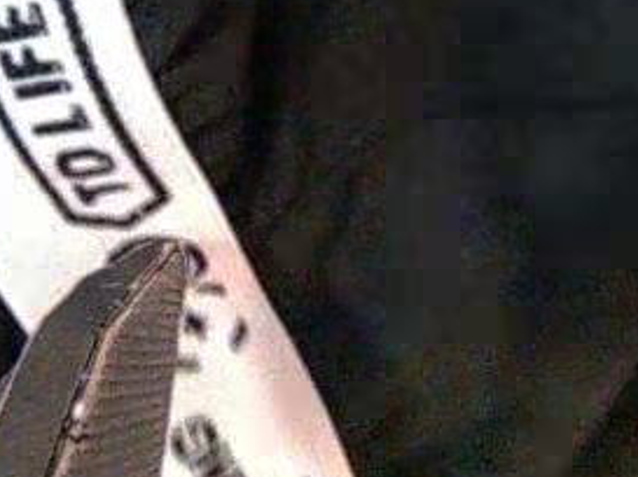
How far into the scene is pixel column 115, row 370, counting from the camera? 3.5 in
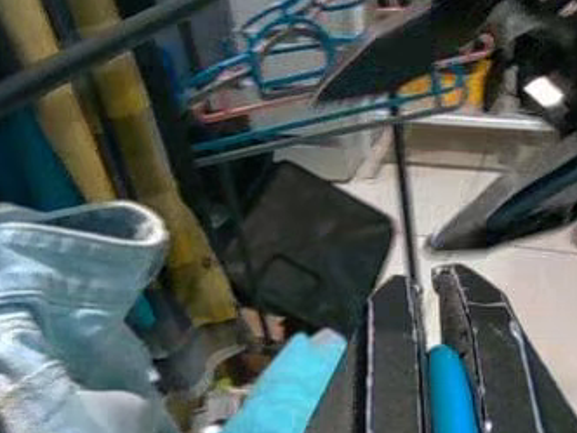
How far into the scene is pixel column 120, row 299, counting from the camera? 15.7 in
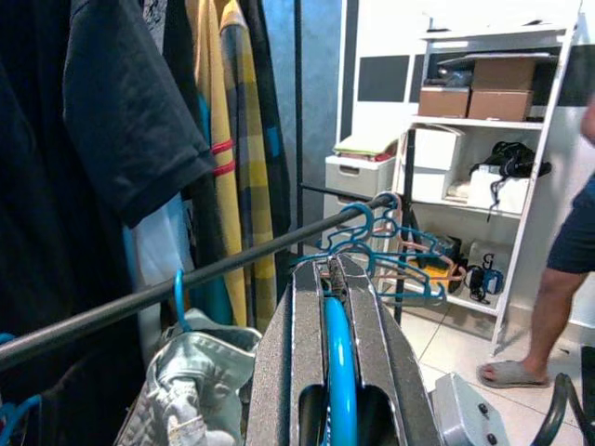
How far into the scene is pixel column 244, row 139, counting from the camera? 19.6 in
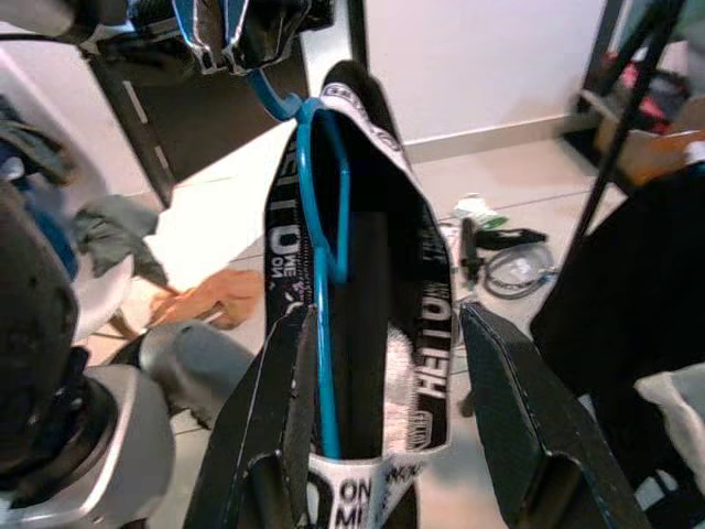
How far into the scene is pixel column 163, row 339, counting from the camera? 17.7 in
